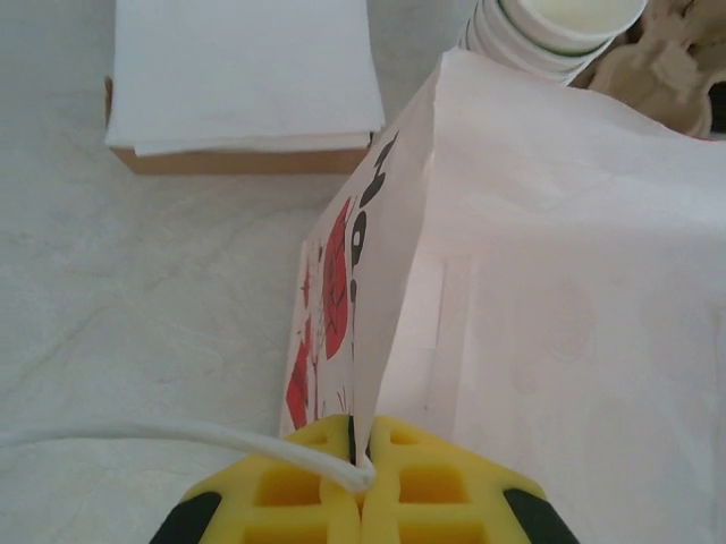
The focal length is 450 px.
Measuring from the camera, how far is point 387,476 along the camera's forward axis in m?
0.07

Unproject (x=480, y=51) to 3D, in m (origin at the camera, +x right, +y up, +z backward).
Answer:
(0.083, 0.148, -0.295)

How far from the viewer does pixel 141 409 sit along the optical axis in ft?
1.20

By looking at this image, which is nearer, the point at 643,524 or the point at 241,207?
the point at 643,524

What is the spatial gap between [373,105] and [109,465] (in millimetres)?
362

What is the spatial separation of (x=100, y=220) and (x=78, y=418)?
166 millimetres

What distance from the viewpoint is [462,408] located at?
0.30 metres

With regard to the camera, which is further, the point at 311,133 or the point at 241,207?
the point at 241,207

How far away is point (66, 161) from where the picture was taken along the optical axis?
0.39 m

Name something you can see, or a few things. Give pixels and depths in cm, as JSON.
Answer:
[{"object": "paper bag", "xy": [567, 283], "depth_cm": 30.1}]

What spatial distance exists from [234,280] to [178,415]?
0.399 ft

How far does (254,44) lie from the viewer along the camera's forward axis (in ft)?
1.17

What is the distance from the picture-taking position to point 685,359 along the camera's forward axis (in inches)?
12.25

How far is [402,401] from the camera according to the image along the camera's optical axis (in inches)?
11.66

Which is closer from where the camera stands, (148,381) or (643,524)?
(643,524)

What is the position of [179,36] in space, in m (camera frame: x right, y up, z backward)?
(-0.140, 0.188, -0.350)

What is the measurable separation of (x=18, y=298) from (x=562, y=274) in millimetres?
426

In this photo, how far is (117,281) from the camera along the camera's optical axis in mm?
378
